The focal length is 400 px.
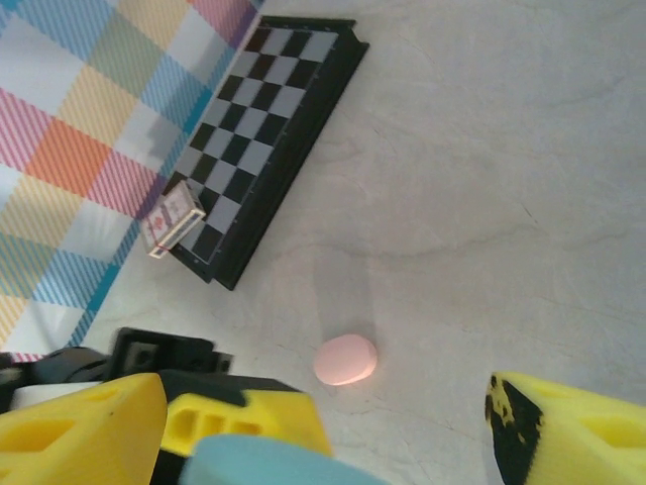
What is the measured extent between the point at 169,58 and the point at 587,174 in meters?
0.61

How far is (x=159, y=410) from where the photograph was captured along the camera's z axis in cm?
9.1

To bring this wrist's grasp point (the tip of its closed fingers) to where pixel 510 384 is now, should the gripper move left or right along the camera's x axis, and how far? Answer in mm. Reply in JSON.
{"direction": "right", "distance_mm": 38}

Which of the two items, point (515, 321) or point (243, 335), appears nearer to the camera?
point (515, 321)

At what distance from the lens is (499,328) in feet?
1.07

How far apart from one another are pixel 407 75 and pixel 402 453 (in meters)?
0.39

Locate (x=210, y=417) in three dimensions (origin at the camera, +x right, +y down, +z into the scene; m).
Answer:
(-0.037, 0.060, 0.135)

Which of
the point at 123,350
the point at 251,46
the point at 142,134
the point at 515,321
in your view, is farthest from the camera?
the point at 142,134

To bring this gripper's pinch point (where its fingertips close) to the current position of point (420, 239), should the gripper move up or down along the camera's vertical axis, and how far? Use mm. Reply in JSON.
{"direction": "up", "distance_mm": 39}

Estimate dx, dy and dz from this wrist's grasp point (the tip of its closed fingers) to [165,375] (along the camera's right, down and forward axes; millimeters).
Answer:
(-58, 13, 52)

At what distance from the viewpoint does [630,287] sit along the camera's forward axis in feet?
0.95

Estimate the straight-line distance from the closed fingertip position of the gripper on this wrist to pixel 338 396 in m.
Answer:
0.31

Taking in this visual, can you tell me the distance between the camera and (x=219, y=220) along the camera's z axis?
481 millimetres

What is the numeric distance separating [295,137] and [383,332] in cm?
25.0

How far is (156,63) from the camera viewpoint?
626 millimetres

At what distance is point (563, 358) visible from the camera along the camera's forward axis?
29.7 centimetres

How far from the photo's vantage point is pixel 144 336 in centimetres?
17.0

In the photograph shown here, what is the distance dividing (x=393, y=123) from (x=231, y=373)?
0.34m

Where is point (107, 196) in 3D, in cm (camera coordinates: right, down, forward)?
(-34.0, -7.6, 63.5)

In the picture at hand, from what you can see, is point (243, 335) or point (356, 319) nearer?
point (356, 319)

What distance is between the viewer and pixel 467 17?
44.0 centimetres

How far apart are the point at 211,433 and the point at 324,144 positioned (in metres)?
0.40

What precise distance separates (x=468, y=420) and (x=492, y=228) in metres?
0.16

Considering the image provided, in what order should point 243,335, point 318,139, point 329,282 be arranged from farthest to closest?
point 318,139 > point 243,335 > point 329,282

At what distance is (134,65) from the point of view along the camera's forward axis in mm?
603

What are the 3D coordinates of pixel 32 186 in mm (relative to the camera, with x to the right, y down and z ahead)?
(-402, -81, 553)
